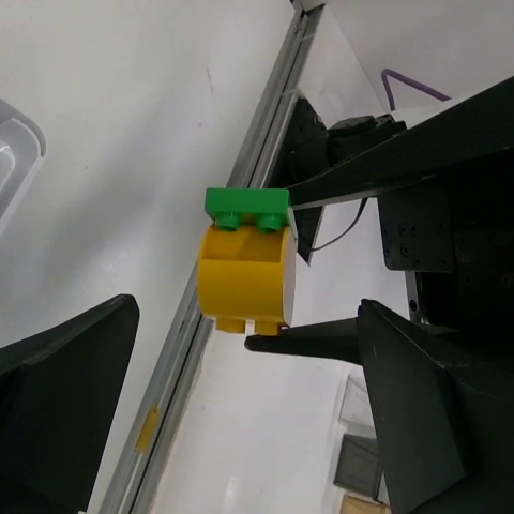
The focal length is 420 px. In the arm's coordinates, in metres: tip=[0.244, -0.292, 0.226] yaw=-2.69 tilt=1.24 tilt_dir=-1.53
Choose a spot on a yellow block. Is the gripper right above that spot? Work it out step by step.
Yellow block: pixel (246, 265)
Going straight down, the gripper lands at: (218, 308)
Error right in the picture ≈ 0.002 m
Error up in the picture ≈ 0.016 m
Picture right, in the arm's axes = (cos(yaw), sin(yaw)) = (cos(-2.69), sin(-2.69)) = (-0.900, -0.436)
Picture up, in the arm's axes = (-sin(yaw), cos(yaw)) = (0.436, -0.900)
Move = error right * picture right + error up * picture up = 0.002 * (-0.900, -0.436) + 0.016 * (0.436, -0.900) = (0.005, -0.015) m
Goal = tip + move = (0.244, -0.292) + (0.005, -0.015) = (0.249, -0.307) m
Length of the move = sqrt(0.005^2 + (-0.015)^2) = 0.016 m
Lined up (within 0.02 m)? 0.016 < 0.02, so yes
